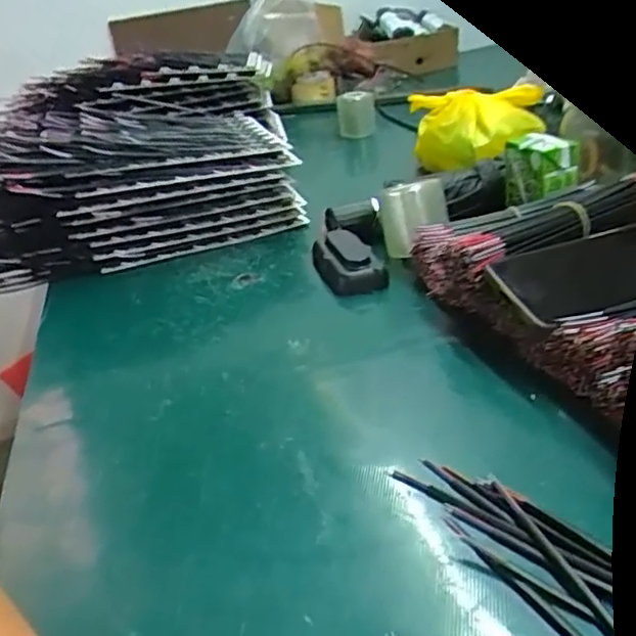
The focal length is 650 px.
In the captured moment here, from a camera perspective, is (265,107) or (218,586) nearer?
(218,586)

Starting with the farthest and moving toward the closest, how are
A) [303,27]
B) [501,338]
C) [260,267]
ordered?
[303,27]
[260,267]
[501,338]

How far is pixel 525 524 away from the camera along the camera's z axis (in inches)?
12.80

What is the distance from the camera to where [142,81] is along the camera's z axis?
88.1 centimetres

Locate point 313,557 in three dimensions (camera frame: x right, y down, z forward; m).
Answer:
(-0.002, 0.123, 0.331)

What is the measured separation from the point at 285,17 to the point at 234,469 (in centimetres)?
100.3

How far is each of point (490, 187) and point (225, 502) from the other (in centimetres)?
43.7

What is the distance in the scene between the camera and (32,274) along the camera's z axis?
702 mm

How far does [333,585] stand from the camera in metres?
0.312

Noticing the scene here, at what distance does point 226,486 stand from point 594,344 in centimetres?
23.5

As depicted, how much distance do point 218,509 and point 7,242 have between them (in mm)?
464

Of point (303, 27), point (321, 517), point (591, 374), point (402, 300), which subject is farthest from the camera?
point (303, 27)

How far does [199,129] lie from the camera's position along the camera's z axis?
2.484ft

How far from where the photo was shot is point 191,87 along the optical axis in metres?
0.880

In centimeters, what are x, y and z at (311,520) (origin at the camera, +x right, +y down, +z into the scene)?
(-0.4, 11.1, 35.4)

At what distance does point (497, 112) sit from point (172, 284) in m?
0.396

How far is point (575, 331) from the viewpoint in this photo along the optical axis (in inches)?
15.71

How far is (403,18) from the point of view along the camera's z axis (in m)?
1.164

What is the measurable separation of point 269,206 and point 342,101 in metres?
0.372

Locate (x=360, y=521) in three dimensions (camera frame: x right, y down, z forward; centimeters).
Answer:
(2.3, 10.9, 34.6)

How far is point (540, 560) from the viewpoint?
0.308m

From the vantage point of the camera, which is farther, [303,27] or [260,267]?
[303,27]

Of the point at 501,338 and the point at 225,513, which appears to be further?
the point at 501,338
